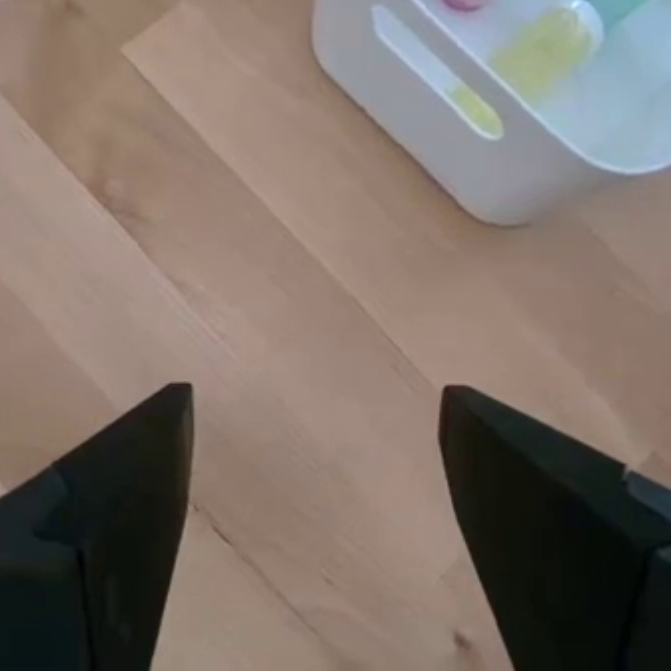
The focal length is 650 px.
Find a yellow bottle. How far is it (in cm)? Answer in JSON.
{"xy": [556, 42], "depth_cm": 25.2}
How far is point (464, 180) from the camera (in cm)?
24.4
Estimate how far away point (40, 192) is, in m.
0.253
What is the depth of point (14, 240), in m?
0.248
